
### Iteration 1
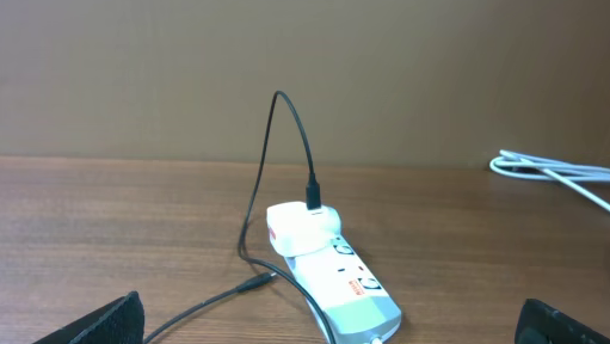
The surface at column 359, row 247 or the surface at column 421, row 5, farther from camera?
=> The surface at column 421, row 5
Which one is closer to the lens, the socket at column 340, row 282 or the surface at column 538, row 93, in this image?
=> The socket at column 340, row 282

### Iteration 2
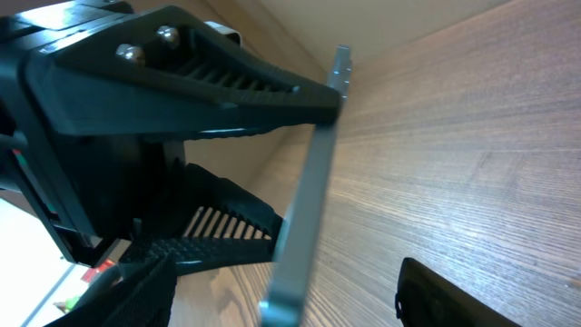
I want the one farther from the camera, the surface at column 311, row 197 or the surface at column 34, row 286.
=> The surface at column 34, row 286
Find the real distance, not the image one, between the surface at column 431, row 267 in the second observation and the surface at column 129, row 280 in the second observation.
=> 26.6 cm
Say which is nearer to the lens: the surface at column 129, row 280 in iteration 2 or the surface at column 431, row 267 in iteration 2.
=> The surface at column 129, row 280 in iteration 2

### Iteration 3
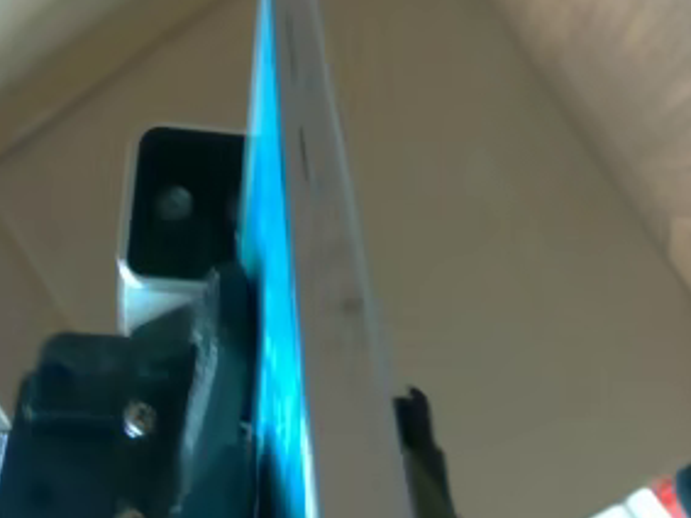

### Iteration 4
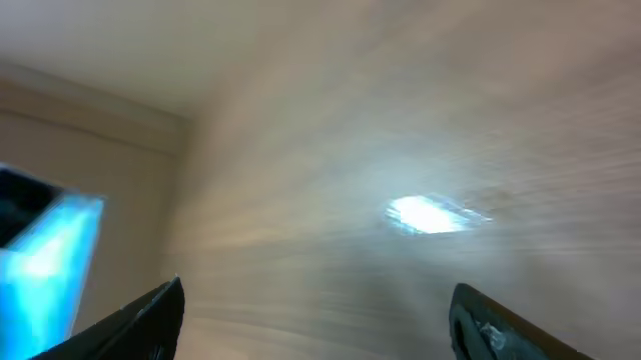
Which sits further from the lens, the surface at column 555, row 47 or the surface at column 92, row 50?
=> The surface at column 92, row 50
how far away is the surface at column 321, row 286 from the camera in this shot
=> 25.1 cm
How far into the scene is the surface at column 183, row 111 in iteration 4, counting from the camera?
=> 81.6 cm

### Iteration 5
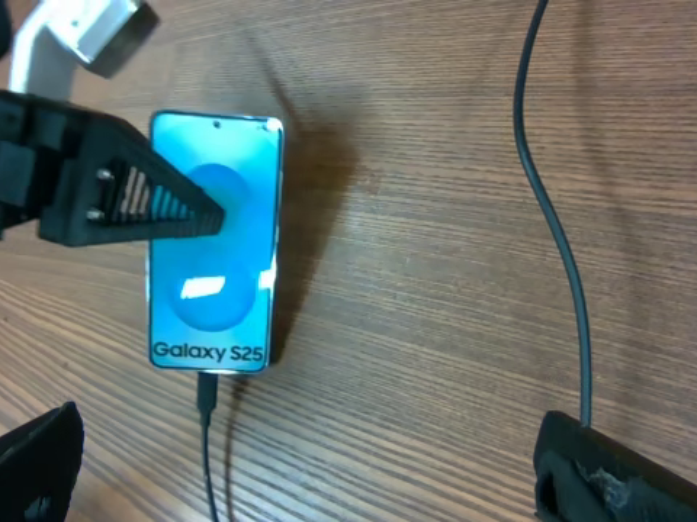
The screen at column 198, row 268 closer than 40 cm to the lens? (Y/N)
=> Y
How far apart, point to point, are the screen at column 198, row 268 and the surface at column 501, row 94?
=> 18.3 cm
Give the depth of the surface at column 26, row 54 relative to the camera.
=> 20.1 cm

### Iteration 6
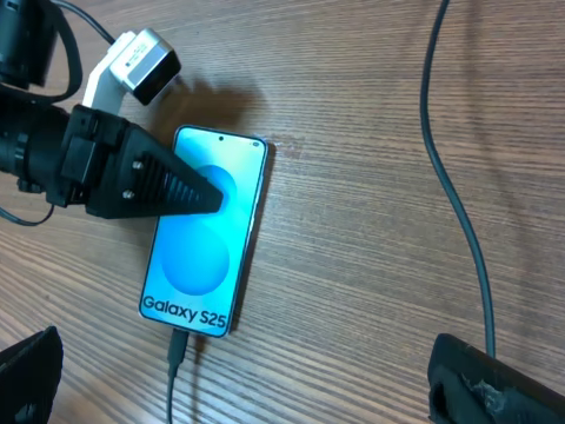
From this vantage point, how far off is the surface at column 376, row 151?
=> 24.7 cm
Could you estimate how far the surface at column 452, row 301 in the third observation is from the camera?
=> 81.4 cm
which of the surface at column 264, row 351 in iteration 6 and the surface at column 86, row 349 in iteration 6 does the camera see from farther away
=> The surface at column 86, row 349 in iteration 6
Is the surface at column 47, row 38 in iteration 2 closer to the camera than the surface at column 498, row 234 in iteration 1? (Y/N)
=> Y
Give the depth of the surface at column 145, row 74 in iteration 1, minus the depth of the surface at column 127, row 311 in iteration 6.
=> 27.8 cm
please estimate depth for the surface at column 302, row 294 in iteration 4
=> 26.7 cm
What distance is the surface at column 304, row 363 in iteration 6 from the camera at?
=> 24.8 cm
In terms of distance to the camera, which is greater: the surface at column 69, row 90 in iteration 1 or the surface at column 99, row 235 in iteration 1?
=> The surface at column 69, row 90 in iteration 1
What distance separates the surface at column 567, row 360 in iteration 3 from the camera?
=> 79.4 cm
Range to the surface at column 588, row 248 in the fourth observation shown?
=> 12.7 cm
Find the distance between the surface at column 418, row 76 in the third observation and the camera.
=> 82.4 cm
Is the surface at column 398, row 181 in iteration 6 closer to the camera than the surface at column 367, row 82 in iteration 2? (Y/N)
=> Y
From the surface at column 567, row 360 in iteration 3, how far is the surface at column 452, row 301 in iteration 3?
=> 12.4 cm
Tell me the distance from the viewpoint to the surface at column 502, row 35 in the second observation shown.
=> 39.9 cm
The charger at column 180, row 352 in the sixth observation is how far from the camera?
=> 27.9 cm
